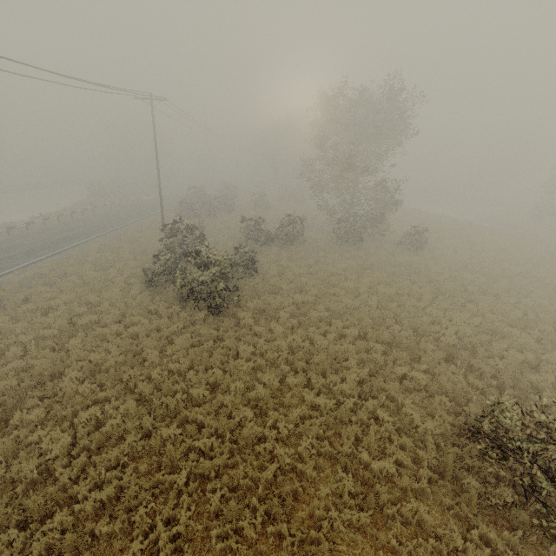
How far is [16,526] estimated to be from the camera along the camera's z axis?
592 centimetres

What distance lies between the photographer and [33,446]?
24.3ft

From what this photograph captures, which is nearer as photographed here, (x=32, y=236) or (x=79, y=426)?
(x=79, y=426)

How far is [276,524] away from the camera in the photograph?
6242mm

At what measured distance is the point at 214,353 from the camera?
36.5ft

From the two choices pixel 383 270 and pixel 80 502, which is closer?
pixel 80 502

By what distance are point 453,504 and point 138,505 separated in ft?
24.0

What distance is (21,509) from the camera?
6.33 metres

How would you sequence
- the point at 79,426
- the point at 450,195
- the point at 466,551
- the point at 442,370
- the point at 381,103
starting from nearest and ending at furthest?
the point at 466,551, the point at 79,426, the point at 442,370, the point at 381,103, the point at 450,195

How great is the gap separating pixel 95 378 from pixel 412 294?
1604 centimetres

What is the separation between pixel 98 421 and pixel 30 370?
13.5ft

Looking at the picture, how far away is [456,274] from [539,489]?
15.4m

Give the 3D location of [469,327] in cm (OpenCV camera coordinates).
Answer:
(928, 238, 1347)

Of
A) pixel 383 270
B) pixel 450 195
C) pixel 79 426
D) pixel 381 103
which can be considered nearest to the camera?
pixel 79 426

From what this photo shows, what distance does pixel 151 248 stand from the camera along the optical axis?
2309 cm

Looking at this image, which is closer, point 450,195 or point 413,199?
point 413,199

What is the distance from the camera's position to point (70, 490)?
6391 millimetres

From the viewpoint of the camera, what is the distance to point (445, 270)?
20.5m

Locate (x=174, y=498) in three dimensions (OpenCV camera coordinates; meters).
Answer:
(-2.47, 5.23, 6.60)

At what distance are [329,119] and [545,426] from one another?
24586 millimetres

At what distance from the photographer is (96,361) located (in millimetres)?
10641

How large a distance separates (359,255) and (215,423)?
58.8 ft

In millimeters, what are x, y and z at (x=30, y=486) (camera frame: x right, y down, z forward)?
(-6005, 5076, 6754)
